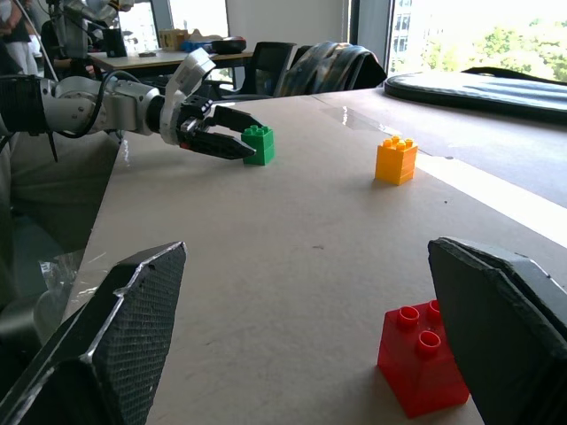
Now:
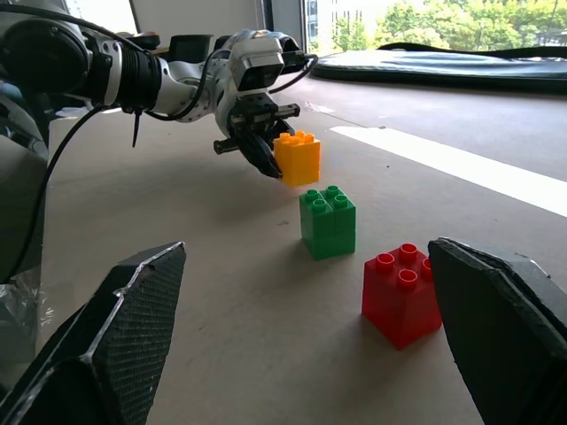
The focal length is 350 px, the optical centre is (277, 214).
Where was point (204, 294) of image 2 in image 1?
[220, 308]
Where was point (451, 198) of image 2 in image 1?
[512, 251]
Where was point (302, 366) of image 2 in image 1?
[297, 410]
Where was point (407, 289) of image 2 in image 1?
[425, 355]
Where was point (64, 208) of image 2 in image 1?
[119, 197]
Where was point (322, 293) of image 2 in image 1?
[340, 333]
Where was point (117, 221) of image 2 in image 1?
[161, 218]
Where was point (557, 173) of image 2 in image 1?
out of view
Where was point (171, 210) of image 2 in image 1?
[212, 215]
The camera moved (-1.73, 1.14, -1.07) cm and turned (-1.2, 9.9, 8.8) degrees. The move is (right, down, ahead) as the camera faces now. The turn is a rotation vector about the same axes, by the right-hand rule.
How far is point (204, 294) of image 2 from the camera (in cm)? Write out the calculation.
Match in image 1: (220, 308)
Lens distortion: small
Without the rotation = (220, 308) rotated by (1.2, -9.9, -8.8) degrees = (172, 316)
Shift in x = 172 - 204 = -32 px
Pixels from centre = 172 - 277 = -105 px
Depth = (focal length * move right - pixels from centre * move ahead) / shift = (350 * (-1.73) - (-105) * (-1.07)) / (-32) = (-605.5 - 112.35) / (-32) = -717.85 / (-32) = 22.4 cm
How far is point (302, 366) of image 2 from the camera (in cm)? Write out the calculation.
Match in image 1: (297, 410)
Lens distortion: small
Without the rotation = (297, 410) rotated by (1.2, -9.9, -8.8) degrees = (266, 399)
Shift in x = 266 - 302 = -36 px
Pixels from centre = 266 - 277 = -11 px
Depth = (focal length * move right - pixels from centre * move ahead) / shift = (350 * (-1.73) - (-11) * (-1.07)) / (-36) = (-605.5 - 11.77) / (-36) = -617.27 / (-36) = 17.1 cm
